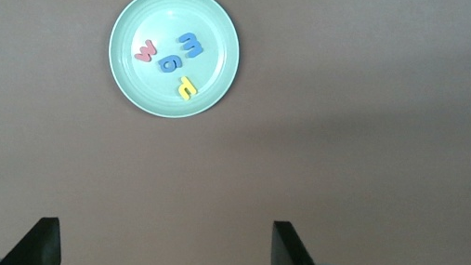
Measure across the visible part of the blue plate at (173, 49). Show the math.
True span ≈ 19.8 cm
Edge pixels: (109, 52), (238, 52)
Span in the image = 238 - 109 = 129 px
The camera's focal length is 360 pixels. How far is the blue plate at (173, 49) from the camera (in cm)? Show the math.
Depth = focal length × true span / span in the image = 360 × 19.8 / 129 = 55.3 cm
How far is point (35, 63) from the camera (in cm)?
58.0
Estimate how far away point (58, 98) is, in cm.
58.7
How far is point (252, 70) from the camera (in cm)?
58.1
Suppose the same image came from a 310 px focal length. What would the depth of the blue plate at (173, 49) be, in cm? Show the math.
Depth = focal length × true span / span in the image = 310 × 19.8 / 129 = 47.6 cm
